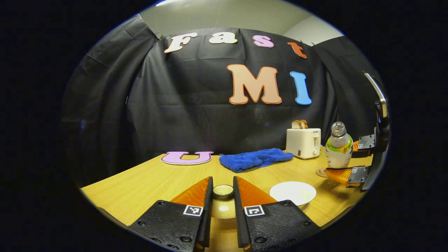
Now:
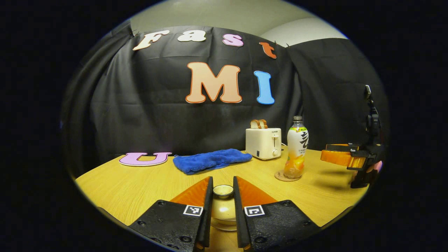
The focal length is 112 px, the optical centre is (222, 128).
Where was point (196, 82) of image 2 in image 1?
[238, 83]
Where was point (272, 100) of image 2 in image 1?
[309, 101]
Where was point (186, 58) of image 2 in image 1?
[223, 60]
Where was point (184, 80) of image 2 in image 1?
[226, 82]
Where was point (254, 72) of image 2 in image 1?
[290, 73]
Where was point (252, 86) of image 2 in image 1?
[290, 87]
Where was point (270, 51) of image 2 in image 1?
[300, 51]
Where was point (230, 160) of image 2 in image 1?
[274, 159]
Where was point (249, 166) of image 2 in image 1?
[291, 165]
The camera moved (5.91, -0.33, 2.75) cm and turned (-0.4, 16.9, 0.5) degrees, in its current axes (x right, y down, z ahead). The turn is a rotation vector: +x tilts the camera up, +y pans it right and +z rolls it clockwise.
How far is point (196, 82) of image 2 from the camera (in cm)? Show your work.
Same point in image 1: (238, 83)
Lens distortion: too large to triangulate
Depth by eye ≈ 60.8 cm
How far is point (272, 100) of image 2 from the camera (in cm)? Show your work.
Same point in image 1: (309, 101)
Lens distortion: too large to triangulate
Depth by eye ≈ 75.4 cm
